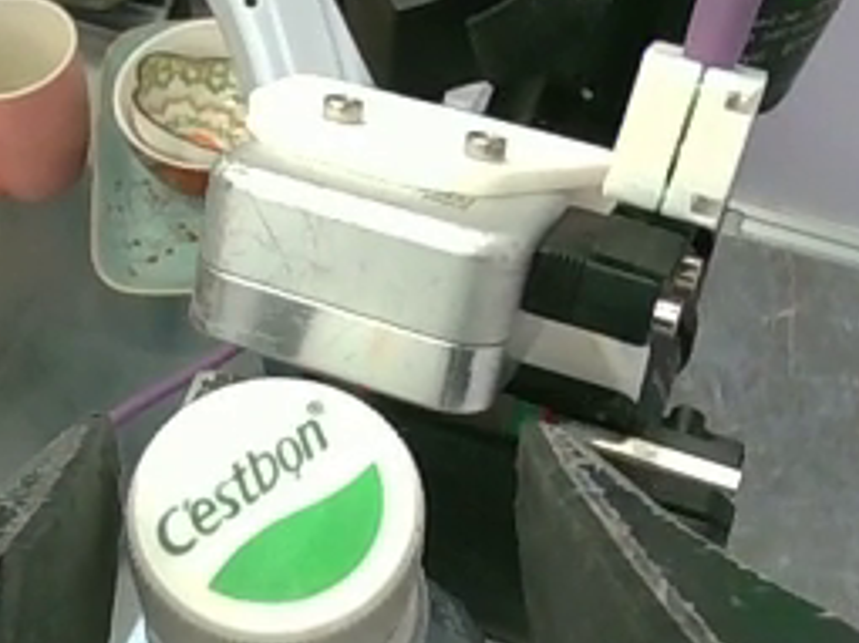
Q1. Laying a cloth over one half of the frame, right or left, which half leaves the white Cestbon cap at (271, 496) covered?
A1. Left

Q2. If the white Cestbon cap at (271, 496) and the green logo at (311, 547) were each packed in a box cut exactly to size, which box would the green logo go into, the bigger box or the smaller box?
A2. The smaller box

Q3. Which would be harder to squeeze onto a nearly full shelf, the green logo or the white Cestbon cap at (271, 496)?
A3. The white Cestbon cap

